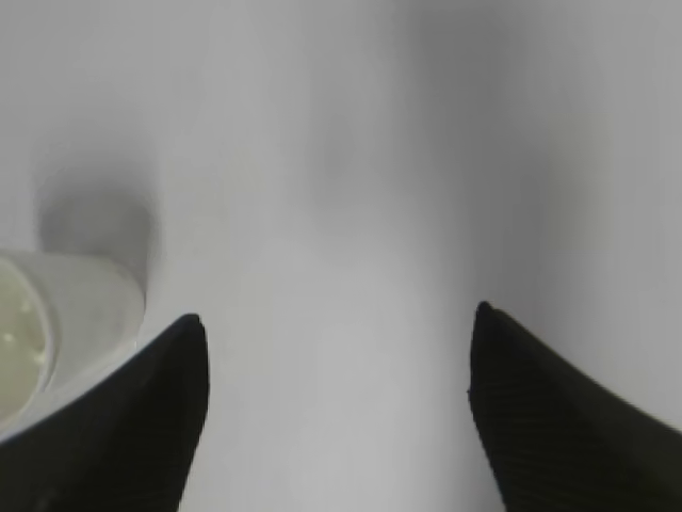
What's the depth to the point at (425,383)?

approximately 275 millimeters

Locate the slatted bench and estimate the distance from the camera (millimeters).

I can't spot any slatted bench.

How far is the point at (428,349) from where the picture was taken?

approximately 273 millimeters

is there a paper cup here
True or false?

true

